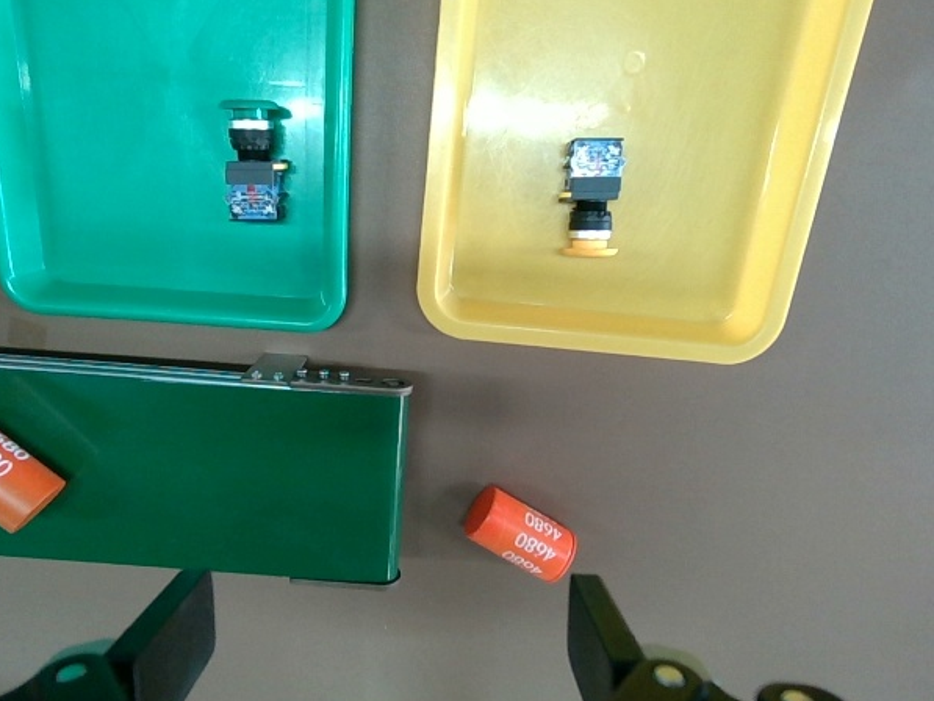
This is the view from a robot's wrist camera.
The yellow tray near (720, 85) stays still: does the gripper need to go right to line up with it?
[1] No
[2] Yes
[2] Yes
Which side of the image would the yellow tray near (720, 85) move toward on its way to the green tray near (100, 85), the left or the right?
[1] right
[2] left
[2] left
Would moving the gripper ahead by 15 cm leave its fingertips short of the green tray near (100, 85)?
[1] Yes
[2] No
[1] Yes
